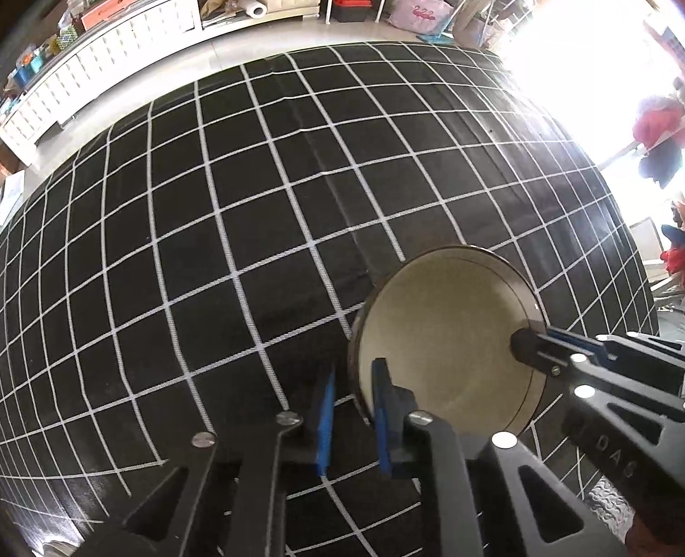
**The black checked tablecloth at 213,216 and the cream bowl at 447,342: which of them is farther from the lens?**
the black checked tablecloth

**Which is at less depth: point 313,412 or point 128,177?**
point 313,412

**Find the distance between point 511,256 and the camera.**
0.187 metres

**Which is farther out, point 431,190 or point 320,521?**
point 431,190

